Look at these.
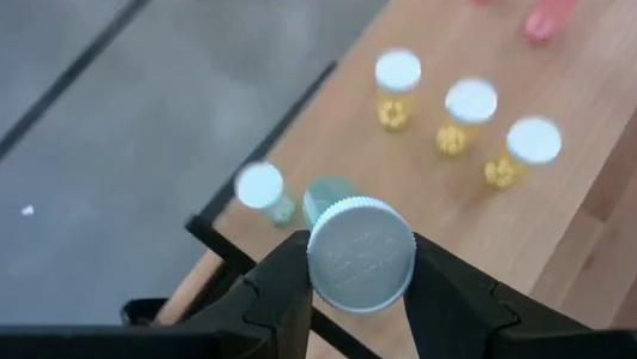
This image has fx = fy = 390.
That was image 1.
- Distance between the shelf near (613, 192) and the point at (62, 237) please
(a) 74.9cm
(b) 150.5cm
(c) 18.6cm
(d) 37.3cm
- (b) 150.5cm
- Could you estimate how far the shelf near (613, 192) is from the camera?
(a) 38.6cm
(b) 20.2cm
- (a) 38.6cm
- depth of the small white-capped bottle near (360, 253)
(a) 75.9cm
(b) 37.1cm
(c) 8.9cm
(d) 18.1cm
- (c) 8.9cm
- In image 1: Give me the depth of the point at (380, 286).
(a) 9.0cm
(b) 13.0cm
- (a) 9.0cm
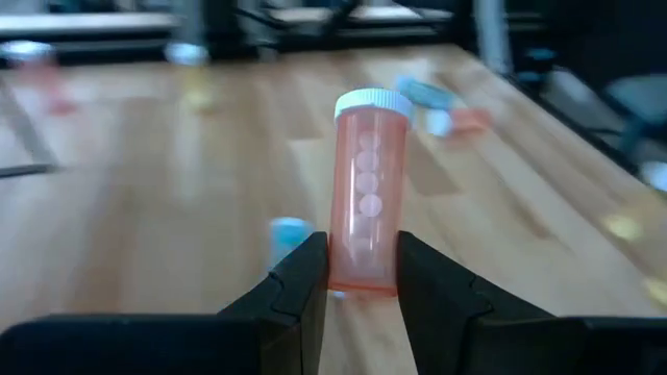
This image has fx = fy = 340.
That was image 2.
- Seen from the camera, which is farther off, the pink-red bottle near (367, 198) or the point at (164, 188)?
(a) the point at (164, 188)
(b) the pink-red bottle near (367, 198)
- (a) the point at (164, 188)
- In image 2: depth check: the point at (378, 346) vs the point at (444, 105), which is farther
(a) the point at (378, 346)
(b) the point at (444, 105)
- (b) the point at (444, 105)
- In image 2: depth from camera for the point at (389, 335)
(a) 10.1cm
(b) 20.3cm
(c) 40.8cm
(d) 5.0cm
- (b) 20.3cm
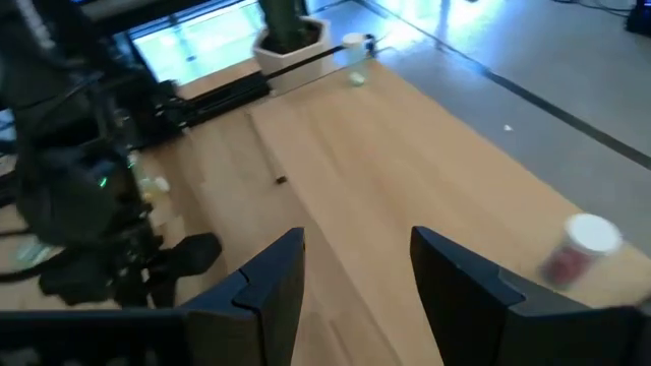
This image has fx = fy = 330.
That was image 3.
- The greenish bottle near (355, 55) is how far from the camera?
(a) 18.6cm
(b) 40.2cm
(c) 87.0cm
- (b) 40.2cm
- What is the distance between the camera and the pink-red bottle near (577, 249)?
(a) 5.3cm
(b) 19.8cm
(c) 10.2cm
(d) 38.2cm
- (b) 19.8cm
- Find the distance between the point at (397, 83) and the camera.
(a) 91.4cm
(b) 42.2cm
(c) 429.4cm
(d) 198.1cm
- (b) 42.2cm
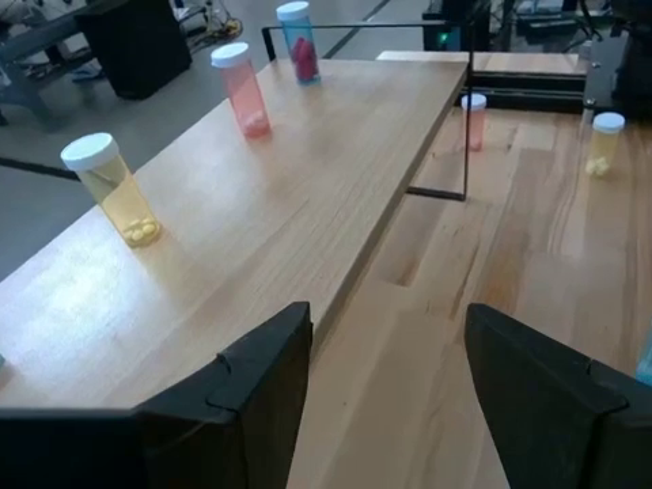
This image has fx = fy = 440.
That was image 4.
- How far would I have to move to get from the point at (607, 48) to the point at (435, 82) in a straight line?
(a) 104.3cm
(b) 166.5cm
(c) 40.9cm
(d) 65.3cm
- (c) 40.9cm
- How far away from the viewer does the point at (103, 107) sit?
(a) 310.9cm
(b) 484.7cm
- (a) 310.9cm
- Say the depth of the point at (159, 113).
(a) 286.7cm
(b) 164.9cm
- (a) 286.7cm
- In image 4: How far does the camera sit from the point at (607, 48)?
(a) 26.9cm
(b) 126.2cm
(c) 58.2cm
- (c) 58.2cm
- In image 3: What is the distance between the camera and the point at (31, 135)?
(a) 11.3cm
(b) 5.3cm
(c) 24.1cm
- (c) 24.1cm
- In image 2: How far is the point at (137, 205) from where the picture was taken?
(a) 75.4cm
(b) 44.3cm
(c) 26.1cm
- (c) 26.1cm
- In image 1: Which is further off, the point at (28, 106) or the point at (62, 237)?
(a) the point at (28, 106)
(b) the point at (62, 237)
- (a) the point at (28, 106)
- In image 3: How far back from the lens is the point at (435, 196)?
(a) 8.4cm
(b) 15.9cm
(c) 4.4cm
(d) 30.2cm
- (d) 30.2cm
